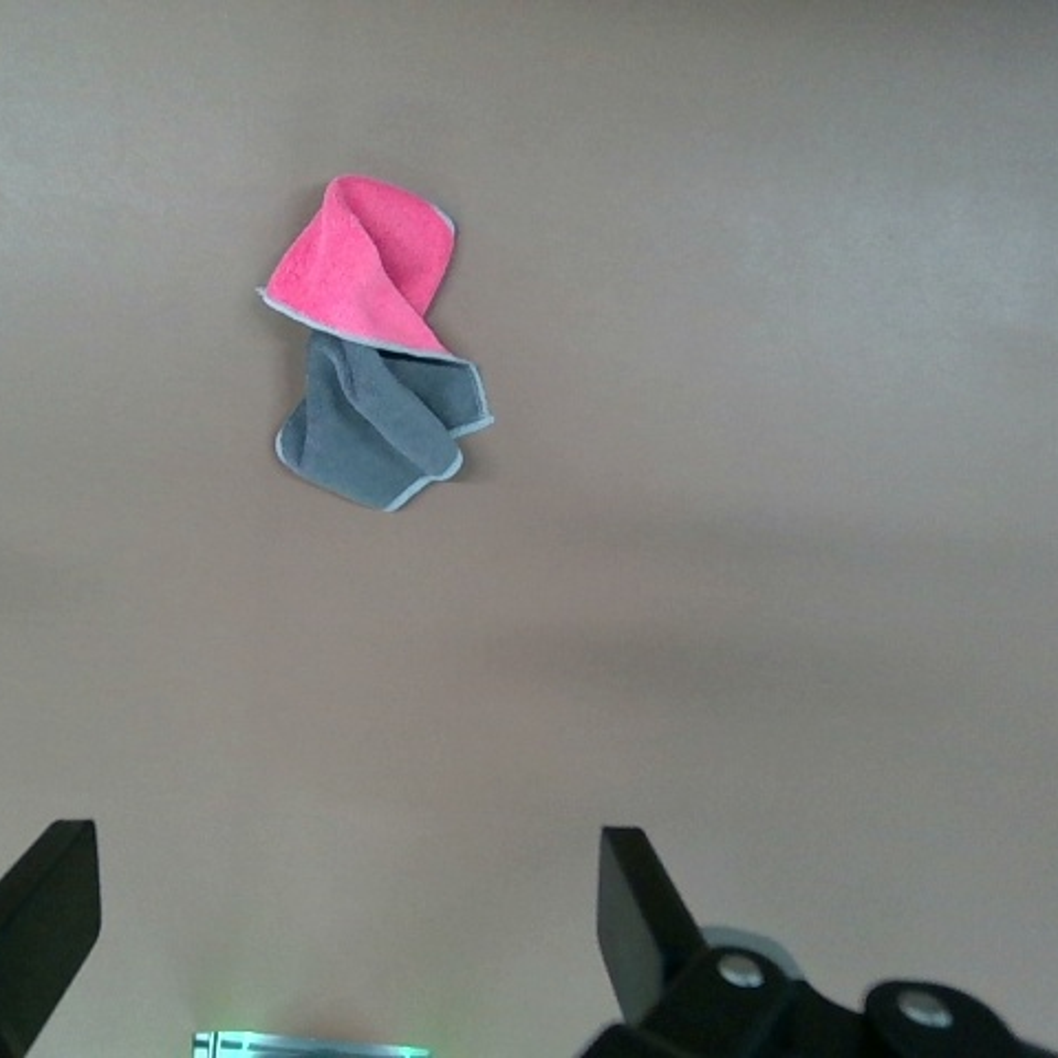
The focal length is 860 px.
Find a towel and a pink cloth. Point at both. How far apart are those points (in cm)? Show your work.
Towel: pixel (391, 402), depth ≈ 52.0 cm
Pink cloth: pixel (360, 274), depth ≈ 49.0 cm
Gap in the image plane ≈ 7.1 cm
Depth gap = 52.0 - 49.0 = 3.0 cm
Straight-line distance = √(gap in the image plane² + depth gap²) = √(7.1² + 3.0²) = 7.7 cm
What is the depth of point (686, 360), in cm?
56.0
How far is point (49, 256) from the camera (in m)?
0.538
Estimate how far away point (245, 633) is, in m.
0.603
